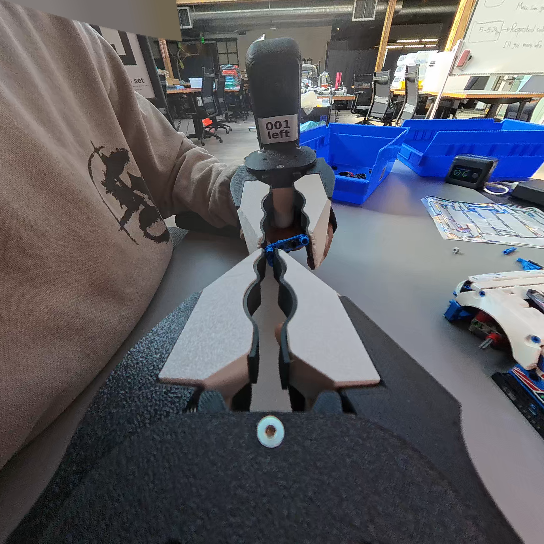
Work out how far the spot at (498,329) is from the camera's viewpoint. 203 millimetres
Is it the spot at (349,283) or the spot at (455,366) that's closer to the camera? the spot at (455,366)
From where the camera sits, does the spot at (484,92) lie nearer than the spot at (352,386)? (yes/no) no
